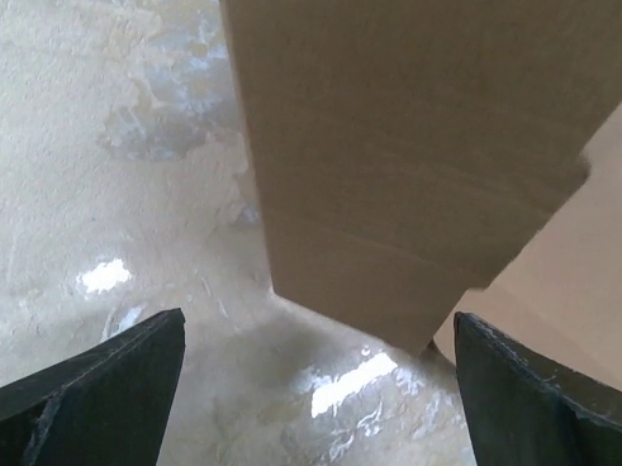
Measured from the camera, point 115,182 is 18.4cm away.
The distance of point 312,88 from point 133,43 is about 14.2cm.
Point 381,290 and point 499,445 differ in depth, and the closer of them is point 499,445.
